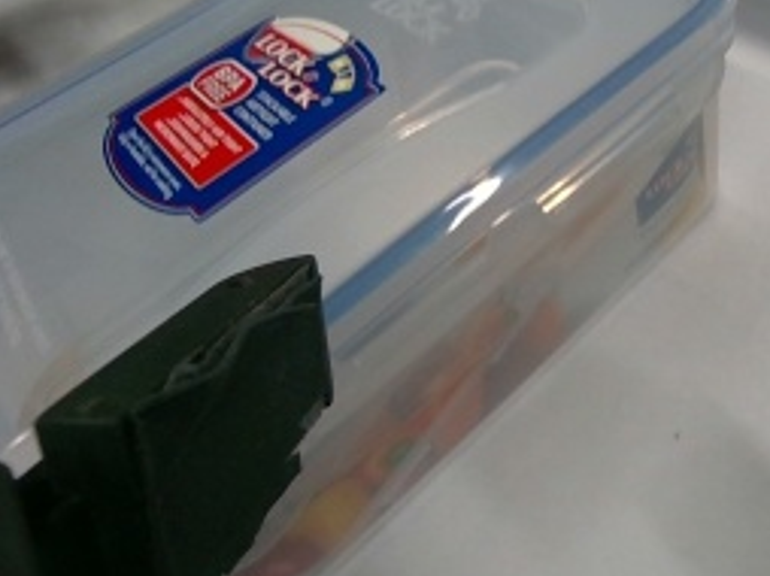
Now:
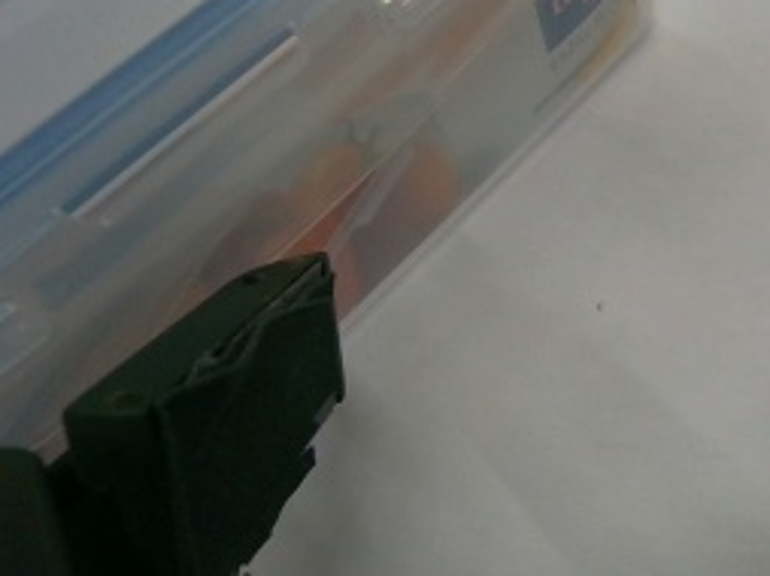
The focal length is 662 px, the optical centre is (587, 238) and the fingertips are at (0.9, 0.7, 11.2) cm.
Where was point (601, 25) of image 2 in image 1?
[679, 203]
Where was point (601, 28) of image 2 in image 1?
[679, 205]
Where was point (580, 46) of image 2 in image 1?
[662, 220]
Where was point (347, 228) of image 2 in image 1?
[481, 366]
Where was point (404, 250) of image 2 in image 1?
[513, 380]
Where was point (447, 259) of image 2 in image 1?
[547, 388]
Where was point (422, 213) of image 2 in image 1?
[535, 352]
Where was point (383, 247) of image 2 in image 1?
[503, 380]
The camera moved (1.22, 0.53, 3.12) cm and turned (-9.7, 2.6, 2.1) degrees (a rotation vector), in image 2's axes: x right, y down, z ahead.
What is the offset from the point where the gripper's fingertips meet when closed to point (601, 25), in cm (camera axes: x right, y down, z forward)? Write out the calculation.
In image 1: (679, 203)
Lens distortion: small
Without the rotation = (679, 203) rotated by (9.7, -2.6, -2.1) degrees = (647, 86)
Shift in y = 86 - 25 = 61 px
Pixels from centre = 86 - 238 = -152 px
Depth = (focal length × move down - pixels from centre × move ahead) / shift = (662 × 0.53 - (-152) × 3.12) / 61 = (350.86 - (-474.24)) / 61 = 825.1 / 61 = 13.5 cm
Right of the camera = (x - centre x) × depth / focal length = (601 - 587) × 13.5 / 662 = 0.3 cm
Down from the camera = (y - centre y) × depth / focal length = (25 - 238) × 13.5 / 662 = -4.3 cm
Offset = (right, down, depth) - fingertips = (0.3, -4.3, 13.5) - (0.9, 0.7, 11.2) = (-0.6, -5.0, 2.3) cm
Between the fingers? no
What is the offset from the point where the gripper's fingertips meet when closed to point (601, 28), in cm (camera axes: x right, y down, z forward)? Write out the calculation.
In image 1: (679, 205)
Lens distortion: small
Without the rotation = (679, 205) rotated by (9.7, -2.6, -2.1) degrees = (647, 88)
Shift in y = 88 - 28 = 60 px
Pixels from centre = 88 - 238 = -150 px
Depth = (focal length × move down - pixels from centre × move ahead) / shift = (662 × 0.53 - (-150) × 3.12) / 60 = (350.86 - (-468)) / 60 = 818.86 / 60 = 13.6 cm
Right of the camera = (x - centre x) × depth / focal length = (601 - 587) × 13.6 / 662 = 0.3 cm
Down from the camera = (y - centre y) × depth / focal length = (28 - 238) × 13.6 / 662 = -4.3 cm
Offset = (right, down, depth) - fingertips = (0.3, -4.3, 13.6) - (0.9, 0.7, 11.2) = (-0.6, -5.0, 2.4) cm
Between the fingers? no
